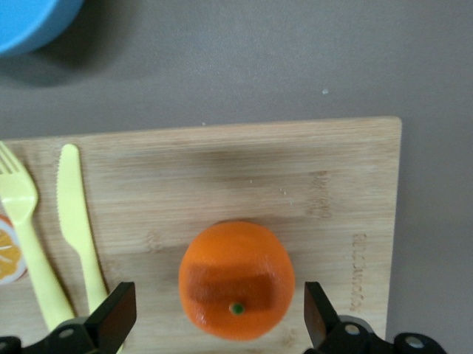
Q: Identify the one nearer the gripper fingertips: the orange slice or the yellow knife. Reply in plain English.
A: The fingertips lie closer to one of the orange slice and the yellow knife: the yellow knife.
Q: how far is the yellow fork off the gripper centerline, left or right? Reply in plain English.
A: Laterally, the yellow fork lies away from the gripper tips by 5.6in to the left.
Q: How far in front of the end effector tip, along its axis, is the yellow fork? Reply in plain English.
A: The along-axis distance from the fingertips to the yellow fork works out to 1.7in.
